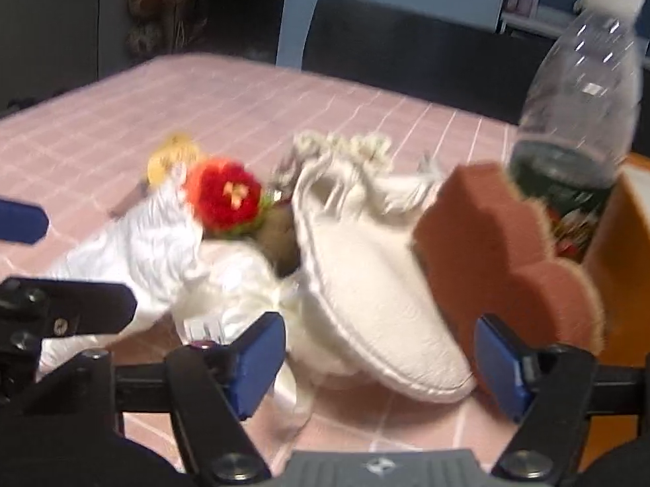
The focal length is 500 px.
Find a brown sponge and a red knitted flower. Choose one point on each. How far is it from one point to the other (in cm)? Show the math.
Brown sponge: at (497, 269), depth ≈ 21.6 cm
Red knitted flower: at (225, 191), depth ≈ 23.3 cm
Difference in the image plane ≈ 13.2 cm
Depth difference = 23.3 - 21.6 = 1.7 cm
Total distance = √(difference in the image plane² + depth difference²) = √(13.2² + 1.7²) = 13.3 cm
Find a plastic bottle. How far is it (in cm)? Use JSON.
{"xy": [583, 110], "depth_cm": 22.4}
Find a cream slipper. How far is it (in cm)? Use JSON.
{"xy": [378, 295], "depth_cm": 21.2}
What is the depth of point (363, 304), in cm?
20.1
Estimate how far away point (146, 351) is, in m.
0.227
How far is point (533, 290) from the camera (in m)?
0.199
